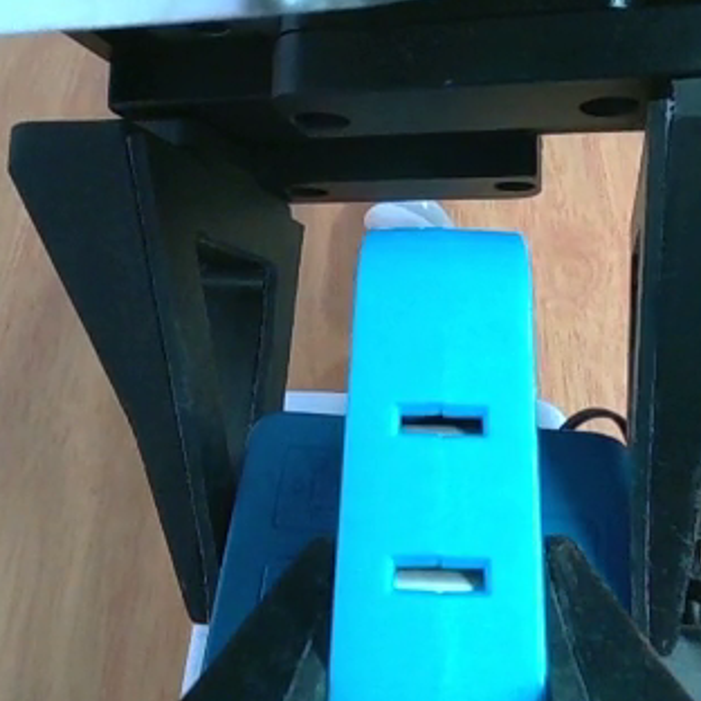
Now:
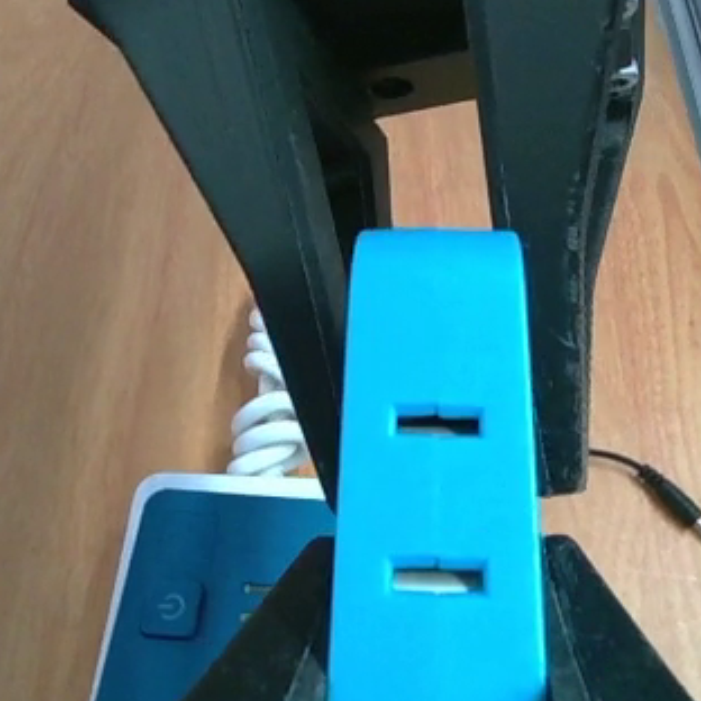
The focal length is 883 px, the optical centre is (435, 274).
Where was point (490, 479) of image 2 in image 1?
moved
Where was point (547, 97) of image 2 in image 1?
moved
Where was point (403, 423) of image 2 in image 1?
moved
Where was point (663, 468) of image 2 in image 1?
out of view
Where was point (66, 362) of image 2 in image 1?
hidden
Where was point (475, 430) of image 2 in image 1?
moved
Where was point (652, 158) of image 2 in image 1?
out of view
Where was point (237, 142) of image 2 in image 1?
moved
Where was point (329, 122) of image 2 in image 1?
moved
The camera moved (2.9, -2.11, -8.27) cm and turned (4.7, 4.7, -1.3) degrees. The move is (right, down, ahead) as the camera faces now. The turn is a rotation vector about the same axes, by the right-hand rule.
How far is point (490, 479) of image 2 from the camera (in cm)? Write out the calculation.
Match in image 1: it moved, so can't triangulate
Depth ≈ 7.3 cm
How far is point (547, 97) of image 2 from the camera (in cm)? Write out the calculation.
Match in image 1: it moved, so can't triangulate
Depth ≈ 10.1 cm
